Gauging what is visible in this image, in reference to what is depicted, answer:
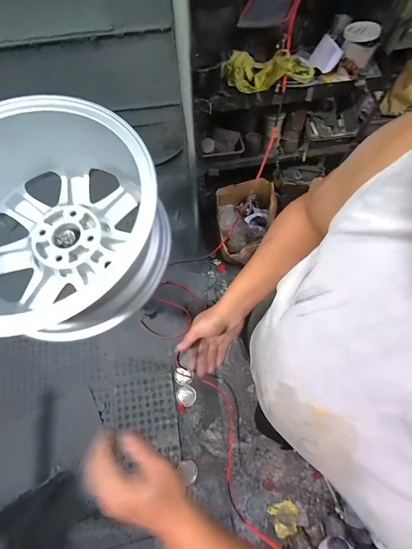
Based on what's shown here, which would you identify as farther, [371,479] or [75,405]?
[75,405]

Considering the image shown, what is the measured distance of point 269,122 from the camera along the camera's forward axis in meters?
1.178

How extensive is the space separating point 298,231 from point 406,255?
0.848 ft

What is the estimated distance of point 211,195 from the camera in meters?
1.587

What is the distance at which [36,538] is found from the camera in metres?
1.176

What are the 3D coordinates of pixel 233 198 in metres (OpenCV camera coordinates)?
(0.164, -0.448, 1.566)

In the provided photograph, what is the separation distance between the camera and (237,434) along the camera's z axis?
130.8 cm

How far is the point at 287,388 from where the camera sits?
0.342m

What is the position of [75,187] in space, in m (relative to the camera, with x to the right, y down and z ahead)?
(-0.295, -0.197, 0.601)

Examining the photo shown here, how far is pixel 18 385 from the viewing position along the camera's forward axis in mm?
1375

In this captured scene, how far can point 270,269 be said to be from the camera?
47.7 centimetres

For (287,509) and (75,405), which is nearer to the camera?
(287,509)

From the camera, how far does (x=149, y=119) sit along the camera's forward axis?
1455mm

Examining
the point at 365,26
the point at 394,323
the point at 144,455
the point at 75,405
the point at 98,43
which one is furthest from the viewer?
the point at 75,405

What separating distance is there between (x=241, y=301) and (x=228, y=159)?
39.34 inches

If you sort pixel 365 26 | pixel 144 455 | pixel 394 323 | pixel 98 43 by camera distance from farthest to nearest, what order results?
pixel 98 43 → pixel 365 26 → pixel 144 455 → pixel 394 323

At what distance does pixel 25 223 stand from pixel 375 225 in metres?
0.650

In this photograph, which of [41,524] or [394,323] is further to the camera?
[41,524]

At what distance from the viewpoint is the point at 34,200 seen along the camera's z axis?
0.591 metres

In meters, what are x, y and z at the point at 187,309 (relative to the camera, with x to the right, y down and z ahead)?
(-0.095, 0.181, 1.378)

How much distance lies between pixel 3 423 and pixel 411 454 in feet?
5.729

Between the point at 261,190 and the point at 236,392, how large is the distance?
1.126m

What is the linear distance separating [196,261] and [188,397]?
2.442 ft
